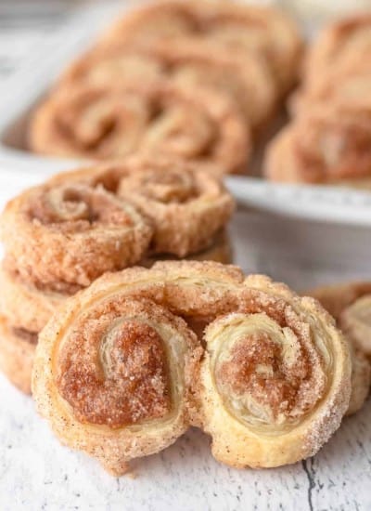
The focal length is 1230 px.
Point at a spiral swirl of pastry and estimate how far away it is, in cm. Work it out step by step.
Pixel: (231, 364)
Edges: (36, 356), (348, 375)
Size in the image = sqrt((348 - 36)^2 + (375 - 356)^2) = 313 px
True size ≈ 7.3 cm
Distance = focal length * true size / size in the image = 1230 * 7.3 / 313 = 28.7 cm
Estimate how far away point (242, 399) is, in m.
0.28
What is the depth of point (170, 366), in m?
0.29
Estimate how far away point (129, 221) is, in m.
0.32
